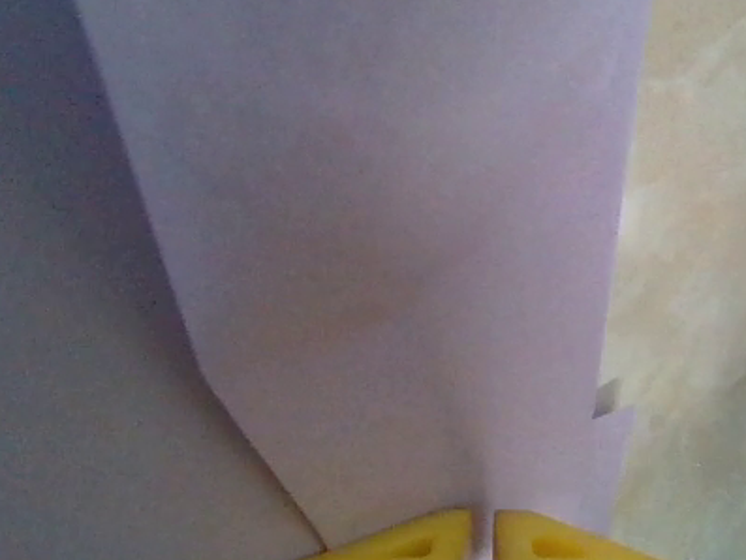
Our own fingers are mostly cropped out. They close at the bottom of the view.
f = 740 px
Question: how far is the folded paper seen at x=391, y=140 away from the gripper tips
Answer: 5.4cm

